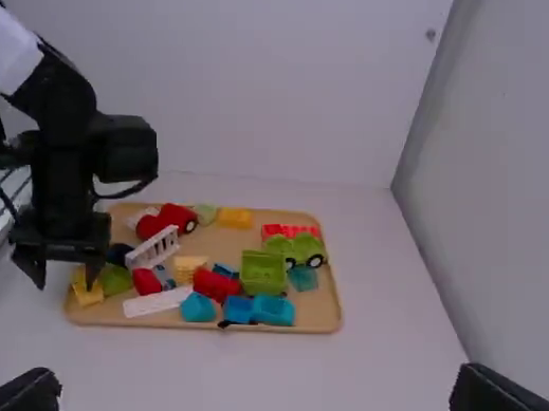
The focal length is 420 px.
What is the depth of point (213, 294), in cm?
57.2
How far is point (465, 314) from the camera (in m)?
0.609
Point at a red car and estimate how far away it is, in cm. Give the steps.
Location: (177, 216)
Endpoints: (136, 224), (197, 215)
Size in pixels = √((197 - 136)² + (224 - 215)²) = 62 px
Real size ≈ 9.9 cm
Depth = focal length × real size / size in pixels = 420 × 9.9 / 62 = 67.1 cm
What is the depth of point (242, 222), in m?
0.712
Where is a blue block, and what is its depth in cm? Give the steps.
Location: (198, 309)
Endpoints: (180, 306), (213, 306)
Size in pixels = 213 - 180 = 33 px
Real size ≈ 4.3 cm
Depth = focal length × real size / size in pixels = 420 × 4.3 / 33 = 54.7 cm
